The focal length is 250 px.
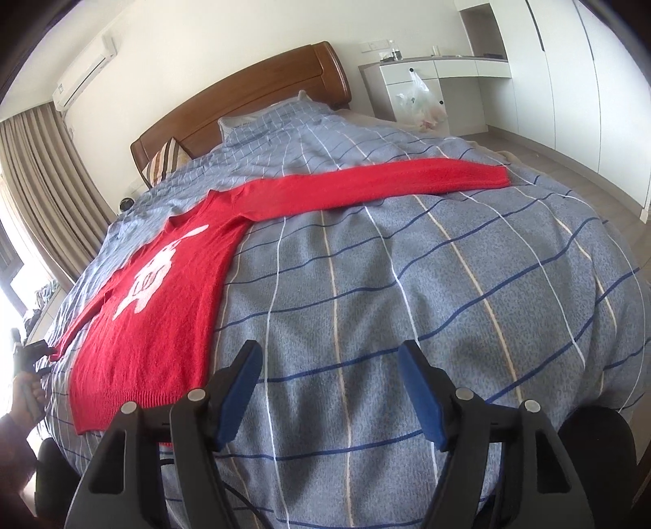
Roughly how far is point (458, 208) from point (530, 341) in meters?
0.128

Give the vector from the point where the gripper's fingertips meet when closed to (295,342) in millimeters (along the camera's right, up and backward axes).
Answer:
(-23, -4, -31)

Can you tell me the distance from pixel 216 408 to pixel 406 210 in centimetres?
21.3

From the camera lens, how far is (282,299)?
19.1 centimetres

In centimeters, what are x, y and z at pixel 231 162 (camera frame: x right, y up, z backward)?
(-46.7, 56.2, -104.0)

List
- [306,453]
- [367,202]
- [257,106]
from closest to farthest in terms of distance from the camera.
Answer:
1. [306,453]
2. [367,202]
3. [257,106]

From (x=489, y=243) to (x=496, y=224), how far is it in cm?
2.2

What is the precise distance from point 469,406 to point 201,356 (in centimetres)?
17.9

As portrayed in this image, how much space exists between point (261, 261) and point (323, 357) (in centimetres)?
12.9

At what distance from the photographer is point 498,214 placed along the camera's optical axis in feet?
0.527

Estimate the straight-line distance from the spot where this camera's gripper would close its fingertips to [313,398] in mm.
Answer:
36

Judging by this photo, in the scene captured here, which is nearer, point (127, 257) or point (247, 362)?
point (247, 362)

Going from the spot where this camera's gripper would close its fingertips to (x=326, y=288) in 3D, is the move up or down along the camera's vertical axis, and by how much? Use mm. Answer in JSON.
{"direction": "up", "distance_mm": 30}

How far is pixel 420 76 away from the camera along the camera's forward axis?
3.793 ft

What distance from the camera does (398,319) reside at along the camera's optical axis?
0.496 feet

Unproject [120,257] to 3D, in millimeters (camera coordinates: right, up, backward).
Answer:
(-644, 68, -572)

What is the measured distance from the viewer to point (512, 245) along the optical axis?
0.135 meters

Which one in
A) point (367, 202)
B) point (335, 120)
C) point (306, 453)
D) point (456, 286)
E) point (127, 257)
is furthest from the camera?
point (335, 120)

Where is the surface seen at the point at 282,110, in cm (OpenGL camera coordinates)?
(-29.2, 106.5, -129.9)

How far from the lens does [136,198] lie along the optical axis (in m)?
1.789

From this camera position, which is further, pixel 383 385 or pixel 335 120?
pixel 335 120

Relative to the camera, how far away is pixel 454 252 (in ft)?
0.521

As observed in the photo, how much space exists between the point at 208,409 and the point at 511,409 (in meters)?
0.104

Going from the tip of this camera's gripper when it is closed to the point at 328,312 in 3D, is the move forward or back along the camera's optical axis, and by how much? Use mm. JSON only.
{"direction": "forward", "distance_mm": 41}

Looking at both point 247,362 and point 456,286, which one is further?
point 456,286

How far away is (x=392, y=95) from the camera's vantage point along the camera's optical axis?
1260mm

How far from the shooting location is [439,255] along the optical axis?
16.4 cm
